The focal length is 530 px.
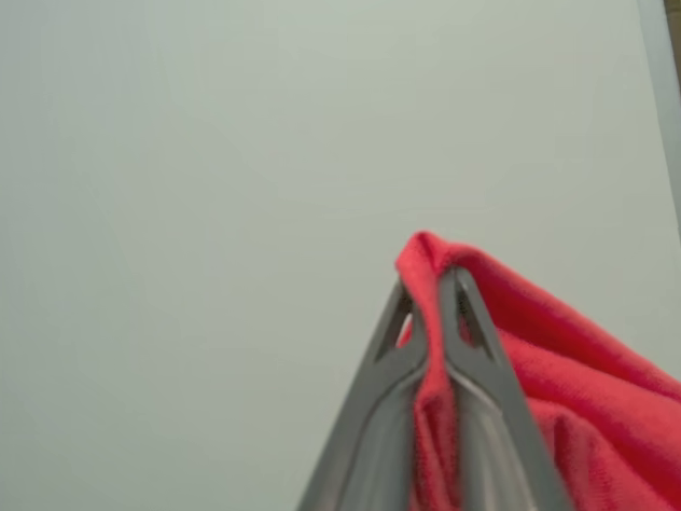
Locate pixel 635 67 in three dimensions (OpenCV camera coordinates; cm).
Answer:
(33.9, -21.9, 56.5)

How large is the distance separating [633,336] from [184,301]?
1.797ft

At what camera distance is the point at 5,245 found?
0.72 m

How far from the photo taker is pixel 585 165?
1.913 feet

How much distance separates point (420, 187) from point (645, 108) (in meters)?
0.28

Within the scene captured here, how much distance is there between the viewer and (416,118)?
0.61 m

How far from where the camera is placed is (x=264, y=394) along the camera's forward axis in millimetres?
676

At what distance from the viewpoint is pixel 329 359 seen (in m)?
0.66

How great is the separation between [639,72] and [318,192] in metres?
0.40

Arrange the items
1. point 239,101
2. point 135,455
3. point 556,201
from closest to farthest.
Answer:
1. point 556,201
2. point 239,101
3. point 135,455

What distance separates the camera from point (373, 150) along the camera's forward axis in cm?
62.8

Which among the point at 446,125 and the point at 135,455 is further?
the point at 135,455

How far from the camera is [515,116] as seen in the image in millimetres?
594

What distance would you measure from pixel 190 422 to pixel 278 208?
0.967 feet

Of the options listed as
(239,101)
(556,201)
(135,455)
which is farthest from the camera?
(135,455)

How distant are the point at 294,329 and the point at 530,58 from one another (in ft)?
1.41

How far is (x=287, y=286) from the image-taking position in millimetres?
661

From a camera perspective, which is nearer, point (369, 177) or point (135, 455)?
point (369, 177)

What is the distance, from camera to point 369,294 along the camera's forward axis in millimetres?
638

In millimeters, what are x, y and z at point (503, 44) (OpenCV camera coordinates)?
(189, -246, 590)

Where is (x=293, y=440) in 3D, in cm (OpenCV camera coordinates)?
(-5.7, 23.2, 67.3)

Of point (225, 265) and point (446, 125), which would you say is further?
point (225, 265)

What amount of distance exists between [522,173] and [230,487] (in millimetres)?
537
